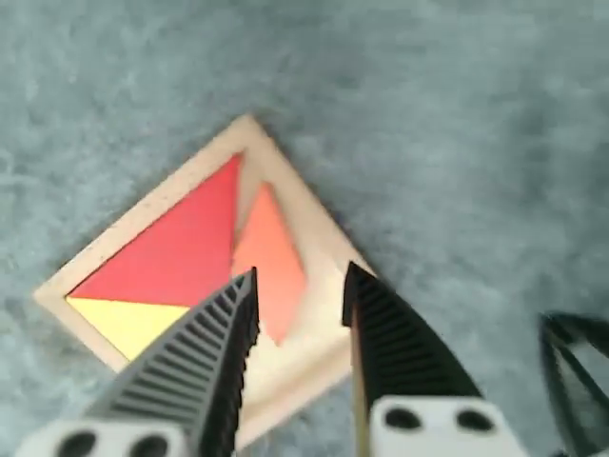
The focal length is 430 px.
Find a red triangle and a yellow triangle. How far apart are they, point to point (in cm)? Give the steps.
Red triangle: at (176, 262), depth ≈ 19.2 cm
Yellow triangle: at (129, 324), depth ≈ 20.0 cm
Difference in the image plane ≈ 3.8 cm
Depth difference = 20.0 - 19.2 = 0.8 cm
Distance = √(difference in the image plane² + depth difference²) = √(3.8² + 0.8²) = 3.9 cm
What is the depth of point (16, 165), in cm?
18.6
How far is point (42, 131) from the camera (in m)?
0.183
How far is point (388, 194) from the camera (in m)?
0.196
